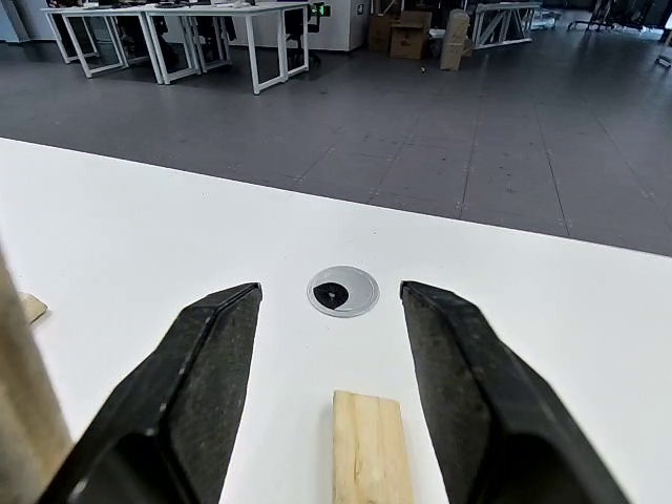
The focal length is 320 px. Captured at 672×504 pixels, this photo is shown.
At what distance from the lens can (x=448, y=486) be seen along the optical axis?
2.69 inches

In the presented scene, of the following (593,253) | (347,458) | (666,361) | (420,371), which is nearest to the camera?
(420,371)

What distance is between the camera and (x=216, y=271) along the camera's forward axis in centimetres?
28.7

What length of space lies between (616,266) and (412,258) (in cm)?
17.6

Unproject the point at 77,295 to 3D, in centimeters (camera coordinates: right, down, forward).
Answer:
(-21.3, 1.9, 26.7)

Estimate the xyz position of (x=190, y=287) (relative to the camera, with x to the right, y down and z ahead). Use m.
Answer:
(-0.121, 0.012, 0.273)

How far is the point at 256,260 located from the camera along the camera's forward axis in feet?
0.969

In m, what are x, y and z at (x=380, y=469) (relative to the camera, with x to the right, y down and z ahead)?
(0.023, 0.094, 0.152)

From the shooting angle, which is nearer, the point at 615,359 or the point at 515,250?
the point at 615,359

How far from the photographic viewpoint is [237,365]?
0.081 metres

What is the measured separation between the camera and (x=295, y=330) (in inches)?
9.36

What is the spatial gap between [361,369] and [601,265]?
0.237m

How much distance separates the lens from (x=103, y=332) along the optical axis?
23.8 cm

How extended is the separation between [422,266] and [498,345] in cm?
22.9

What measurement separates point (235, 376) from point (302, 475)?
0.122 meters

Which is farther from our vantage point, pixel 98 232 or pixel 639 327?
pixel 98 232

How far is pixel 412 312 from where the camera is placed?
9.2 centimetres

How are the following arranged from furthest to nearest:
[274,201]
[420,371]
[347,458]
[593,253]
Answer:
[274,201], [593,253], [347,458], [420,371]

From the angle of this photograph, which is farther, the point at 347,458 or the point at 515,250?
the point at 515,250

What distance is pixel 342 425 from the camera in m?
0.166

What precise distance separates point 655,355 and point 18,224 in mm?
594

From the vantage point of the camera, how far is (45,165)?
45.8cm

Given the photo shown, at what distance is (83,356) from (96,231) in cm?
16.8
